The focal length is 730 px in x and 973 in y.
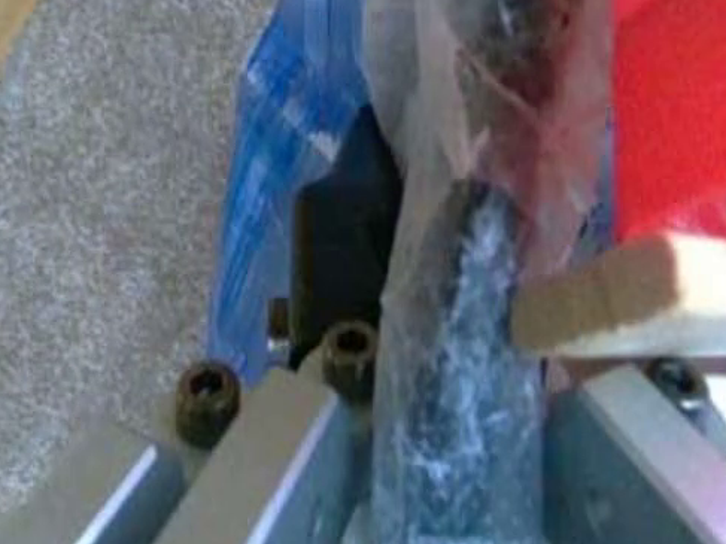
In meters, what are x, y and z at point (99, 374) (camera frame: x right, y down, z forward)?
(-0.140, 0.041, 0.382)

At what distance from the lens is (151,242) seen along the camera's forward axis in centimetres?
38.7

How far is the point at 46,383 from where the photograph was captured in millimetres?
380

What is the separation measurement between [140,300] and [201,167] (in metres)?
0.063

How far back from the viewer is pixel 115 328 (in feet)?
1.259

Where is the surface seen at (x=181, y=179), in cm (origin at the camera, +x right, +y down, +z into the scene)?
(-9.9, -3.8, 38.9)

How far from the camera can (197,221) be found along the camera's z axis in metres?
0.389

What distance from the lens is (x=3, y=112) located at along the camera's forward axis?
0.383 m

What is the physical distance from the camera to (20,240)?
0.382m

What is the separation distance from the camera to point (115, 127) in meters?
0.388

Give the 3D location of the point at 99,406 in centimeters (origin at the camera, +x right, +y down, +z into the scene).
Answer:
(-13.9, 5.3, 38.1)

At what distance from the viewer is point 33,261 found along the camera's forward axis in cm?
38.2

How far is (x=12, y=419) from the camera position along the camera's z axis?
1.240 feet
